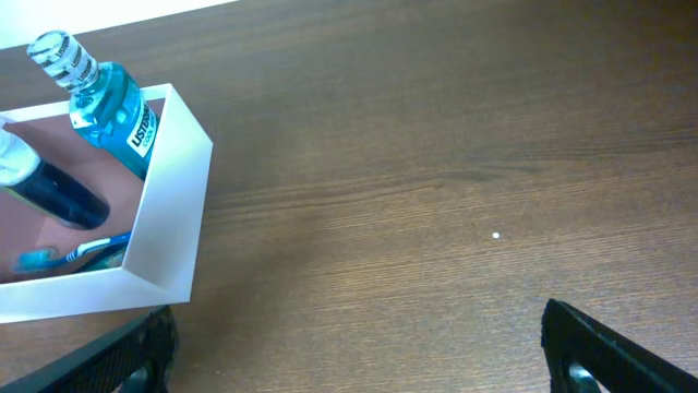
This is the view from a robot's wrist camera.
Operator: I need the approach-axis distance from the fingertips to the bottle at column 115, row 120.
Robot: Approx. 21.6 cm.
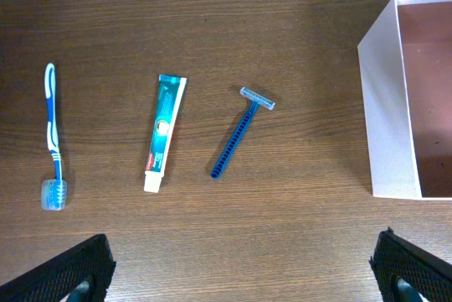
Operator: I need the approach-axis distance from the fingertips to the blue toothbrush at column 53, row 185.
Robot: Approx. 20.0 cm.
